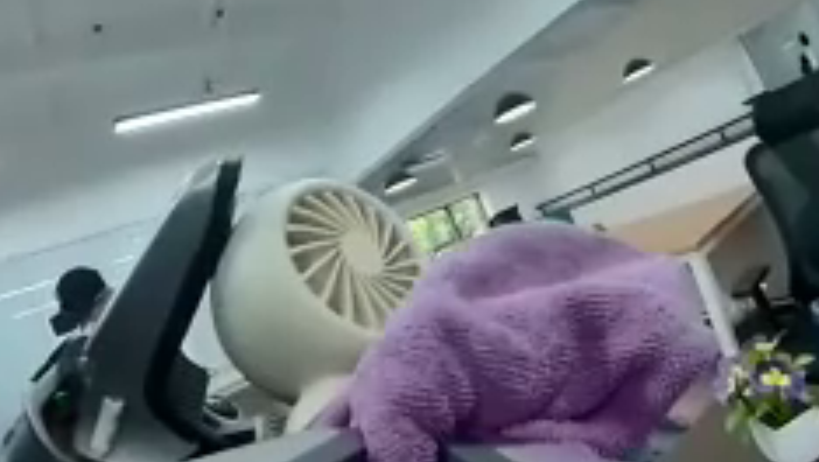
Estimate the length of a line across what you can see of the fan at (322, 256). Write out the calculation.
Physical size ~ 7.2 cm
Endpoints: (241, 370), (370, 192)
Size in the image = sqrt((370 - 241)**2 + (370 - 192)**2) = 220 px
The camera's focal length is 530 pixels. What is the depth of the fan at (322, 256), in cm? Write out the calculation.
Depth = focal length * physical size / size in the image = 530 * 7.2 / 220 = 17.3 cm
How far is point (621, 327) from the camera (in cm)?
11.6
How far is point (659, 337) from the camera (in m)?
0.115
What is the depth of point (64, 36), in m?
3.707
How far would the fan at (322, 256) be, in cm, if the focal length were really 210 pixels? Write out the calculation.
Depth = focal length * physical size / size in the image = 210 * 7.2 / 220 = 6.9 cm
